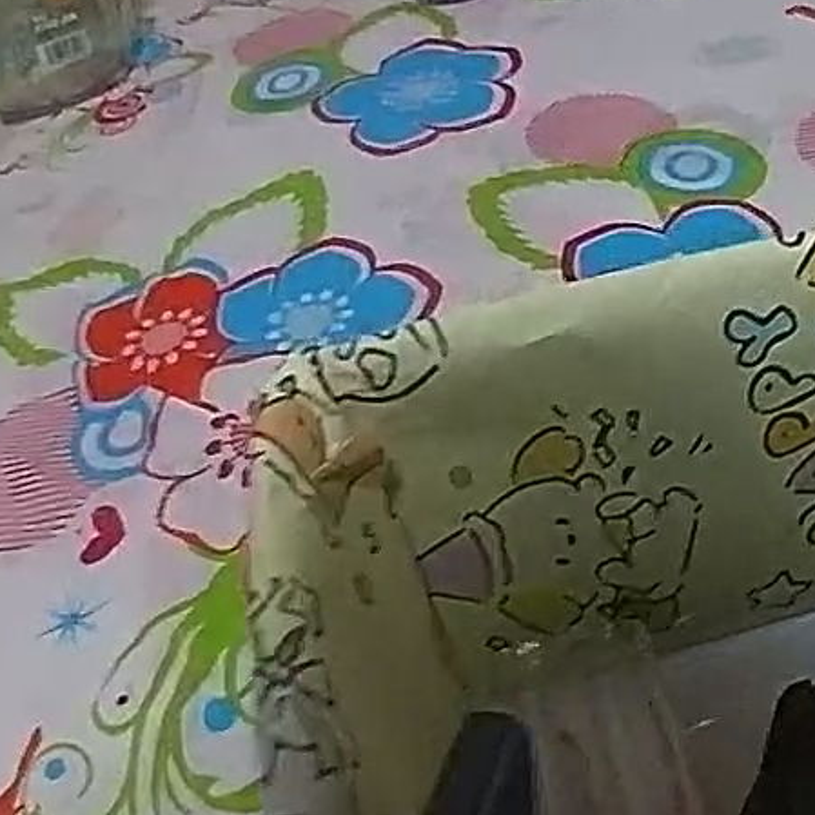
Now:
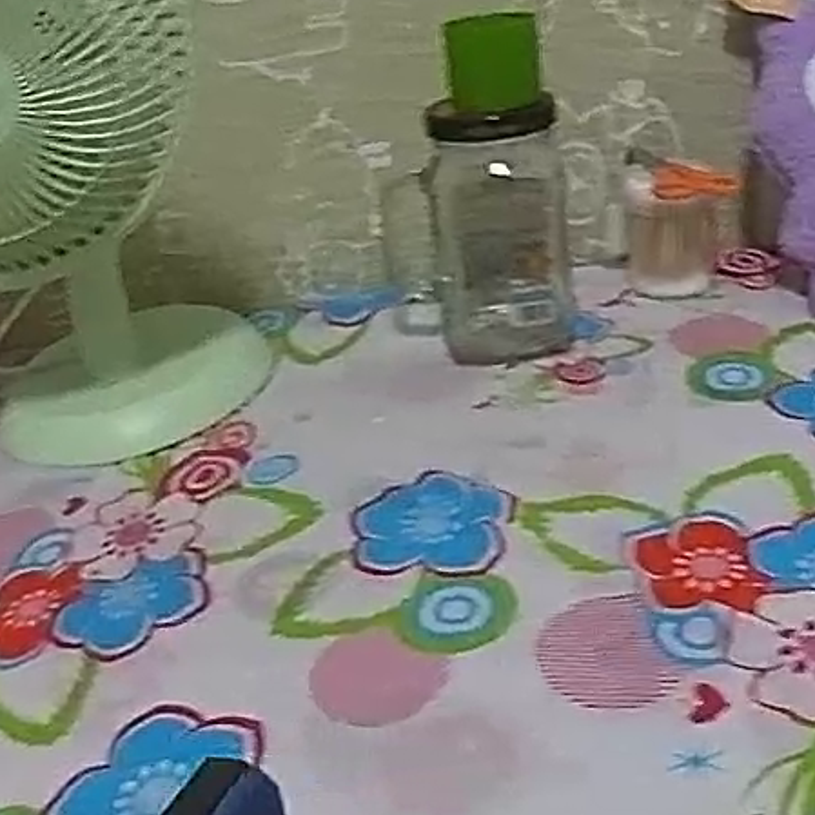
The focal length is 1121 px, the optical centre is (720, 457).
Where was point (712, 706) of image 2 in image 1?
[108, 538]
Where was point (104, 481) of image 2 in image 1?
out of view
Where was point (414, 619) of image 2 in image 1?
out of view
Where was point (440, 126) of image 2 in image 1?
out of view
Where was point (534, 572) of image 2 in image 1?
out of view
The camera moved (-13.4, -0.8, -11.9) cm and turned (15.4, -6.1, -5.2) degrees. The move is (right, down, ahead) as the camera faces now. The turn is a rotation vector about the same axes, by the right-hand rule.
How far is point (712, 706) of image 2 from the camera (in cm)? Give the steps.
In image 1: (108, 538)
Lens distortion: too large to triangulate
Depth by eye ~ 38.3 cm
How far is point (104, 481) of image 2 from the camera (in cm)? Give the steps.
In image 1: out of view, so can't triangulate
Depth by eye ~ 51.7 cm
